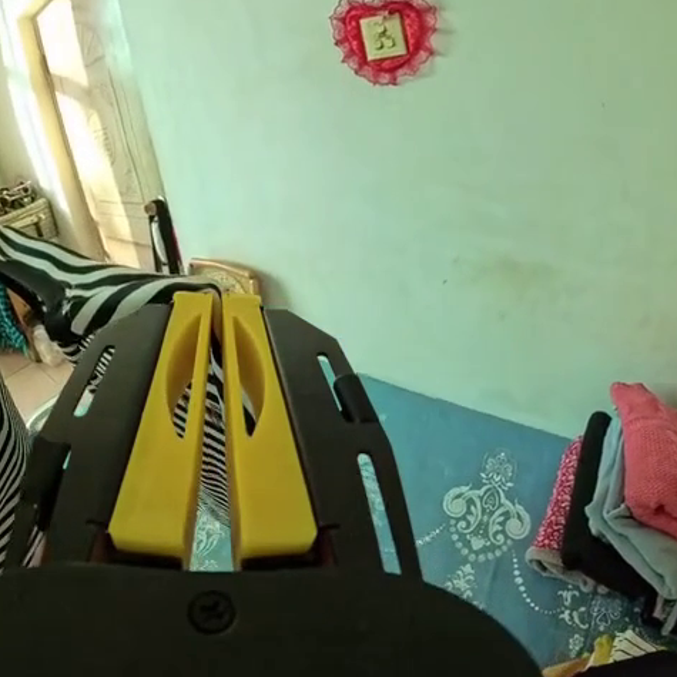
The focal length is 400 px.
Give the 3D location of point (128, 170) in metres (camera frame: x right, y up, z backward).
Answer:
(-0.767, 0.643, -1.274)

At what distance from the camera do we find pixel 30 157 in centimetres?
149.3

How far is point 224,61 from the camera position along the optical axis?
2.678 ft

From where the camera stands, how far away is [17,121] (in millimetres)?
1382

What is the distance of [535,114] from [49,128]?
6.193ft

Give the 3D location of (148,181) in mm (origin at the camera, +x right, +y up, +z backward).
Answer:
(-662, 571, -1250)

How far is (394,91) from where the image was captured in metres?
0.72

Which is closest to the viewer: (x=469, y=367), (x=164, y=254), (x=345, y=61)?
(x=345, y=61)

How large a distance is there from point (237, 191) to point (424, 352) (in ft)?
2.16

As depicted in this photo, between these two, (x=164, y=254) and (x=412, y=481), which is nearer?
(x=412, y=481)

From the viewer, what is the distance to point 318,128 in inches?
32.72

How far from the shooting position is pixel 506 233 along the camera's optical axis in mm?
777

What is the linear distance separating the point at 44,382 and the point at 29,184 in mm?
1142

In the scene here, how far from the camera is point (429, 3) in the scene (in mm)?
582

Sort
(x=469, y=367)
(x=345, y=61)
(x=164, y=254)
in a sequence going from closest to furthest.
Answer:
(x=345, y=61)
(x=469, y=367)
(x=164, y=254)

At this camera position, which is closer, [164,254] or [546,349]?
[546,349]

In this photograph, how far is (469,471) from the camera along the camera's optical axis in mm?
888

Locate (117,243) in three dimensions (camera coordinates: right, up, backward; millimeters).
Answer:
(-996, 438, -1592)

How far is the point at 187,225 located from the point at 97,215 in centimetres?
75.7

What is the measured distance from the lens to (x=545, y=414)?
94.3cm

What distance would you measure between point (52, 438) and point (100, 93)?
63.77 inches

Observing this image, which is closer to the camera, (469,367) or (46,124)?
(469,367)

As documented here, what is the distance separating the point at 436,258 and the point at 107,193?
1.39m
